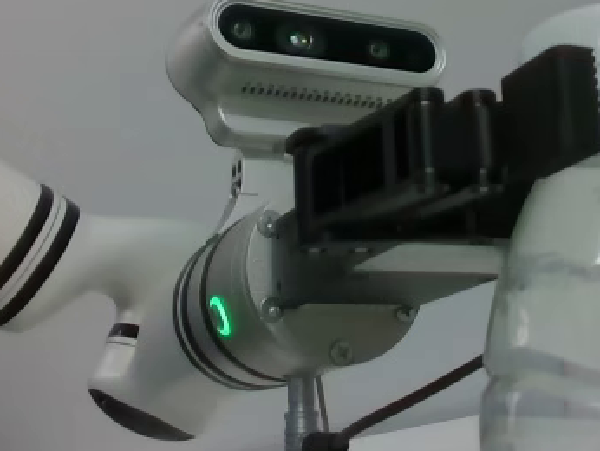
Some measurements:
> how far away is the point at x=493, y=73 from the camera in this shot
The depth is 74 centimeters.
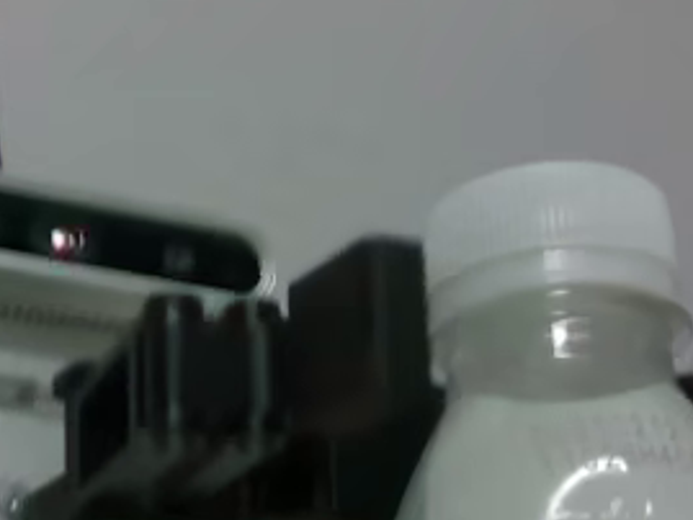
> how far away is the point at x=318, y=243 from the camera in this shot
The depth is 75 centimeters.
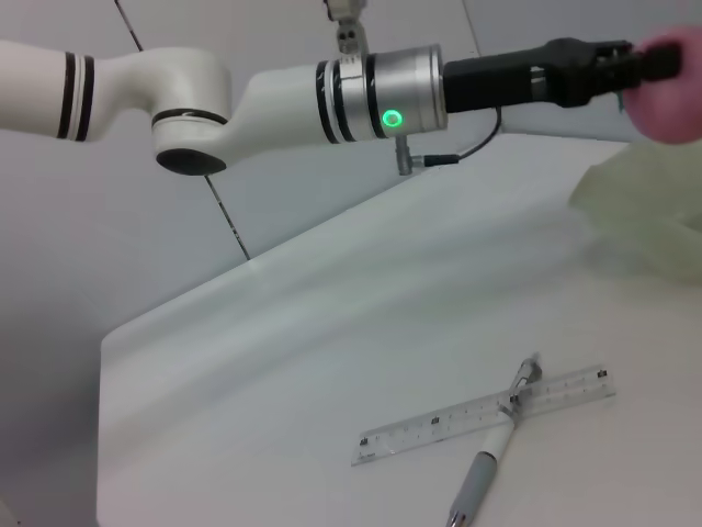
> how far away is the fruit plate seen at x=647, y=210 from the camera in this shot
The depth is 51 centimeters.
